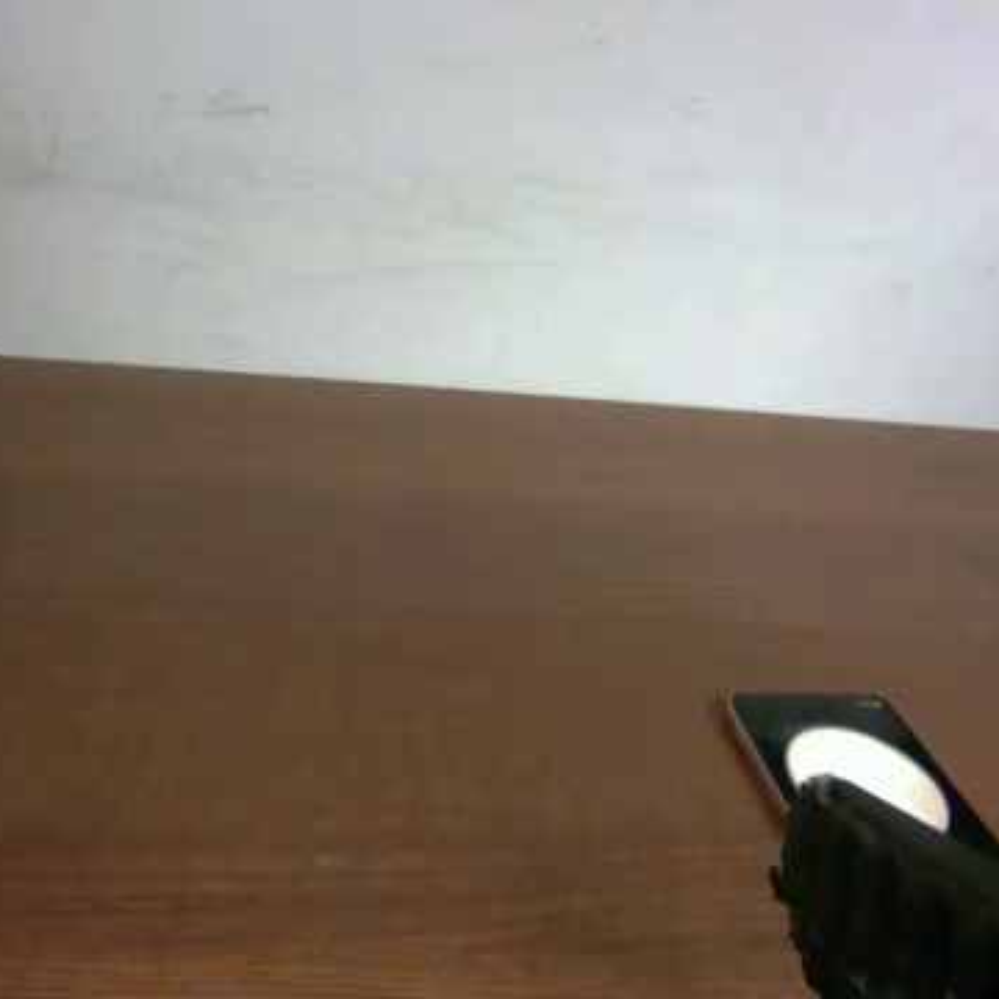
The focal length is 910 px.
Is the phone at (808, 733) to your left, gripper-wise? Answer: No
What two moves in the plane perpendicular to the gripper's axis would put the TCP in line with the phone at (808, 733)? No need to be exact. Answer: Move the gripper 0.17 metres to the right and 0.17 metres down.
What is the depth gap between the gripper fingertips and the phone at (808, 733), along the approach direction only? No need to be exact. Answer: I'd say 0.21 metres.
